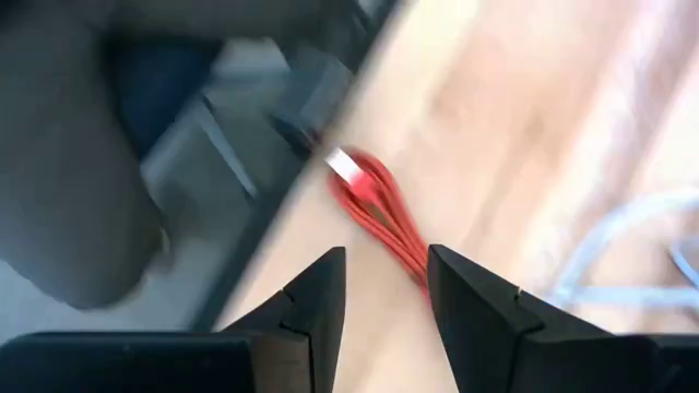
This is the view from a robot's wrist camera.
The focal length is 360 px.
is the spot at pixel <522, 42> closer than 110mm to the camera
Return a boolean. -> False
i need the depth for the spot at pixel <371, 131> -> ~231mm
Looking at this photo, what's the depth of the spot at pixel <429, 350>? -> ~211mm
